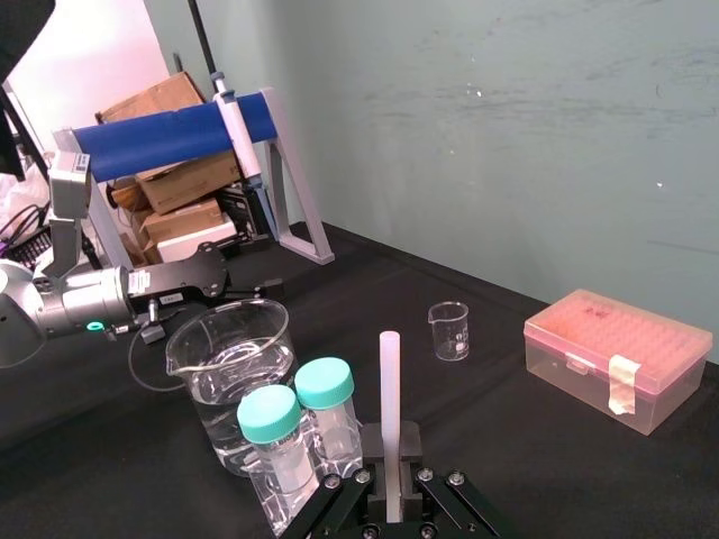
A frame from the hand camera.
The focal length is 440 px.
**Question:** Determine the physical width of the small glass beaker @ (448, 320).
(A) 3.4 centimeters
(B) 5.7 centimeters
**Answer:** A

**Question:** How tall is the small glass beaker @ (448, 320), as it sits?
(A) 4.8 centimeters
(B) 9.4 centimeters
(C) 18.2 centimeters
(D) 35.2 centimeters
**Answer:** A

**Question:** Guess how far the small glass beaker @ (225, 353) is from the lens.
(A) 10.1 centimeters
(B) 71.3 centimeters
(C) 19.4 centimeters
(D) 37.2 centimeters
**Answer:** D

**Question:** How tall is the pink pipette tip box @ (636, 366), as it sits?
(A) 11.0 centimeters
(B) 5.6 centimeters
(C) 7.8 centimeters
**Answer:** B

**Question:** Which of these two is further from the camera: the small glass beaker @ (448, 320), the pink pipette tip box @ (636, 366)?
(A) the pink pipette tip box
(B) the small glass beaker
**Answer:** B

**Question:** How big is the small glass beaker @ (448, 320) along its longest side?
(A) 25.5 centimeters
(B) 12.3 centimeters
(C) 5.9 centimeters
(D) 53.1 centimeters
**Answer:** C

